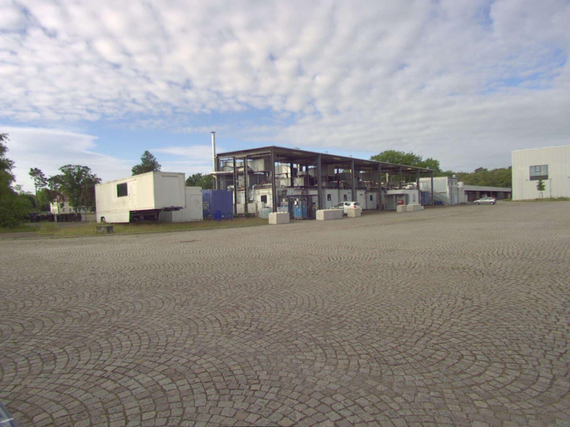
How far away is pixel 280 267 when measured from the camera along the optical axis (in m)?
8.52

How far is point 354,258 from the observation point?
9.23 m

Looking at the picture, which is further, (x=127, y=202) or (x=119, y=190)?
(x=119, y=190)

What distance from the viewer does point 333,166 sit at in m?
46.2

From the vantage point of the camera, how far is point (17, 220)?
28852 millimetres

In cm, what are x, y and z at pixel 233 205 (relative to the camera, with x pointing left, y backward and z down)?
(483, -3253, -73)

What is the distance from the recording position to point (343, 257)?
9.32m

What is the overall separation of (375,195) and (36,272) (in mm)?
51577

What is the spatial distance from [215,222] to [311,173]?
23.5m

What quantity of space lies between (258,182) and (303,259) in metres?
29.6

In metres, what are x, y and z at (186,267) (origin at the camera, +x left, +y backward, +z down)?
(2.44, -8.69, 1.30)

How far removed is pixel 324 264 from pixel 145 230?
56.5ft

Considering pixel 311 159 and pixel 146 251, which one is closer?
pixel 146 251

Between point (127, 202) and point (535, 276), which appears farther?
point (127, 202)

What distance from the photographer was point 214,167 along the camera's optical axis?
128ft

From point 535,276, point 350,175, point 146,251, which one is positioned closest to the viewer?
point 535,276

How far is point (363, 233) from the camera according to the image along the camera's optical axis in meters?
15.5

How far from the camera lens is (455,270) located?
749cm

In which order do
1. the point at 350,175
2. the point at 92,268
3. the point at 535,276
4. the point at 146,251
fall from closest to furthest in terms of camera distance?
the point at 535,276 < the point at 92,268 < the point at 146,251 < the point at 350,175

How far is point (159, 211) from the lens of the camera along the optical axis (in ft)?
77.7

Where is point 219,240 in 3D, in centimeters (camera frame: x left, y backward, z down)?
(283, -1510, 113)

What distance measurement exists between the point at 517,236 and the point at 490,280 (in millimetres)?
6685

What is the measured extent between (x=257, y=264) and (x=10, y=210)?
1183 inches
